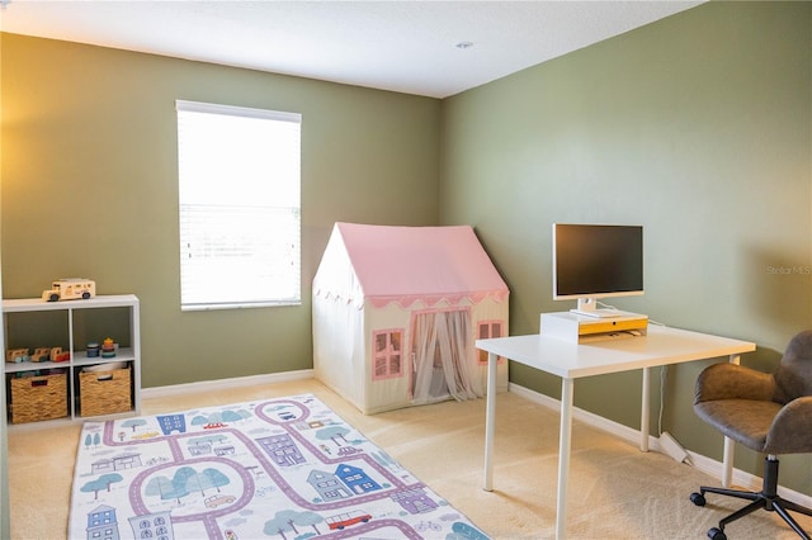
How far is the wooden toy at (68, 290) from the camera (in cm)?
364.6
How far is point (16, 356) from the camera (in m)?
3.602
